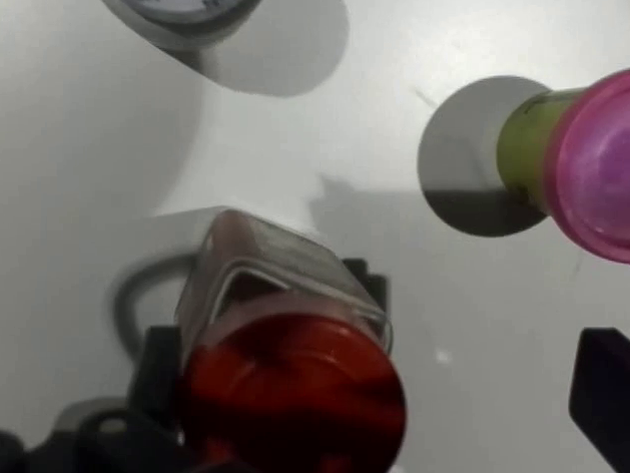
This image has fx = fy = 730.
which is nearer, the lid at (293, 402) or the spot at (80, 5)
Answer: The lid at (293, 402)
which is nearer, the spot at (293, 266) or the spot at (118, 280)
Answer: The spot at (293, 266)
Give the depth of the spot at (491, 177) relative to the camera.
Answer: Roughly 0.250 m
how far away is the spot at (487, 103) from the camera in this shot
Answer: Roughly 0.244 m
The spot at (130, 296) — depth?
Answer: Roughly 0.241 m
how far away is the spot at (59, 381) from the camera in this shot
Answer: Roughly 0.243 m
